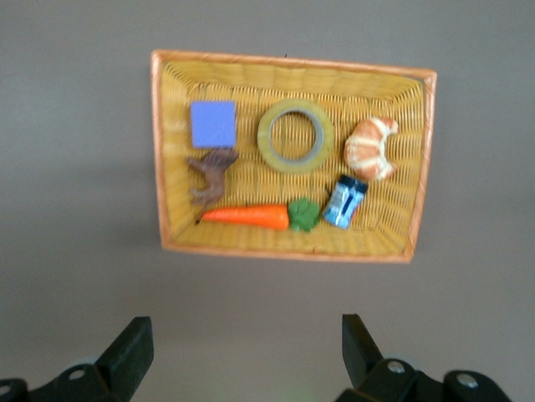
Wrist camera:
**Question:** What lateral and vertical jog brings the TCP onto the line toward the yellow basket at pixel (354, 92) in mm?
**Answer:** 143 mm right, then 187 mm up

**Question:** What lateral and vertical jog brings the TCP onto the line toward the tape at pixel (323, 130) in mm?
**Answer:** 95 mm right, then 129 mm up

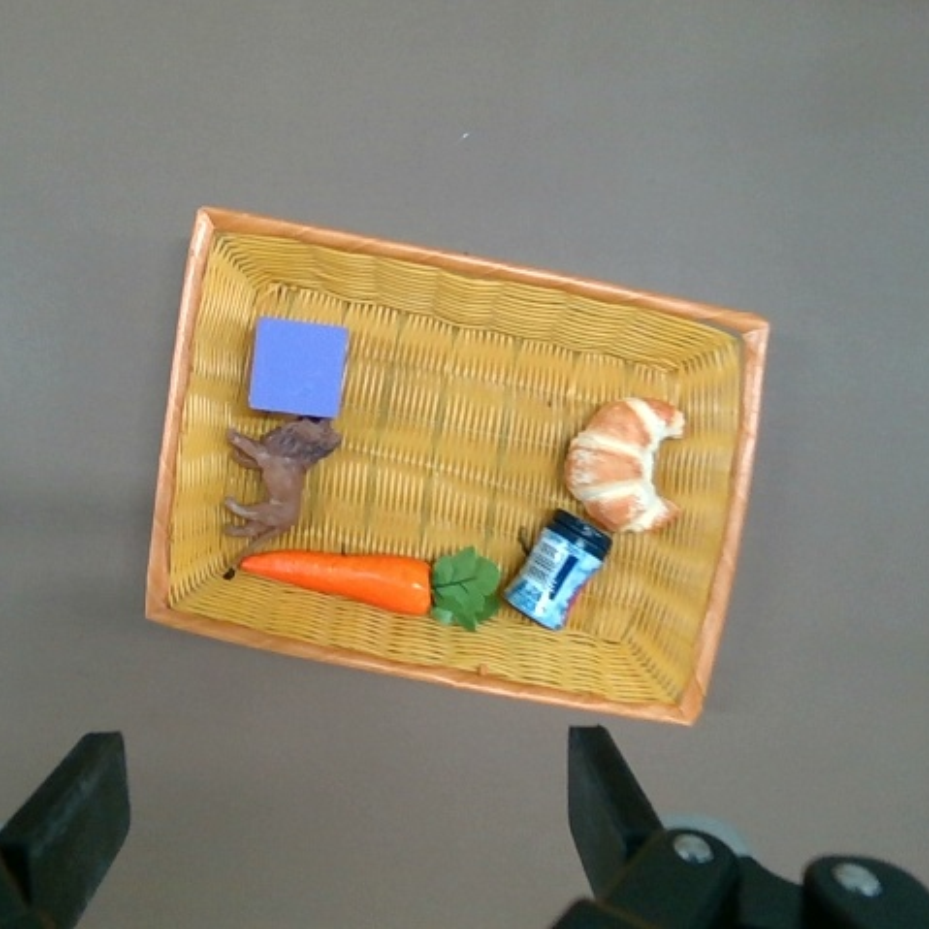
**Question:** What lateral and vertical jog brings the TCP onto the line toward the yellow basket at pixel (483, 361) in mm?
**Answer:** 77 mm right, then 91 mm up

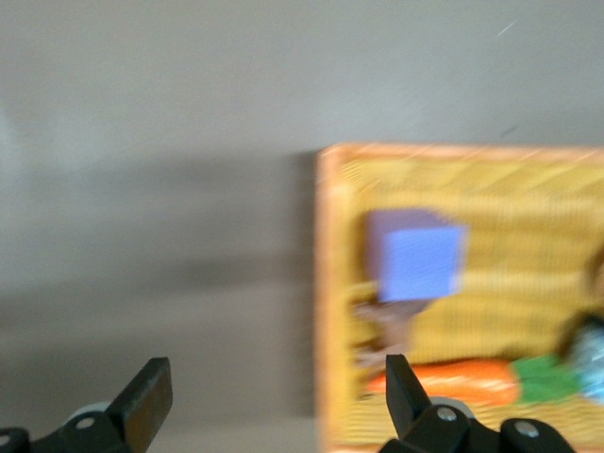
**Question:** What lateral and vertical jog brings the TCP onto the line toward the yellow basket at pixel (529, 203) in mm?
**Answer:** 232 mm right, then 61 mm up

